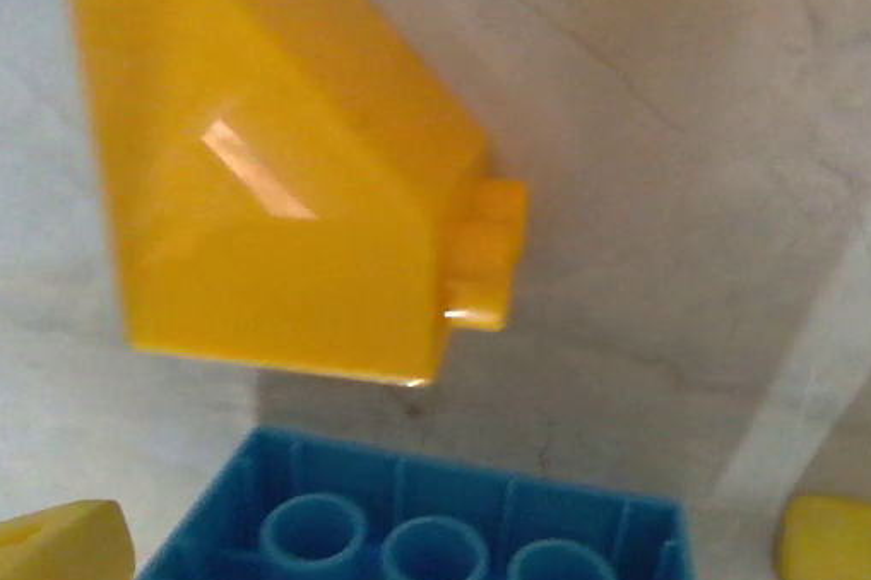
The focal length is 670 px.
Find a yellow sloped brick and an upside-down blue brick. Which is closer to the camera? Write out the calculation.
Yellow sloped brick: at (283, 175), depth ≈ 5.1 cm
Upside-down blue brick: at (437, 568), depth ≈ 8.7 cm
Depths: 5.1 < 8.7
Answer: yellow sloped brick
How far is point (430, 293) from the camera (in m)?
0.053
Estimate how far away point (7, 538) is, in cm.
7.9
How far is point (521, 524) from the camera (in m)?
0.093
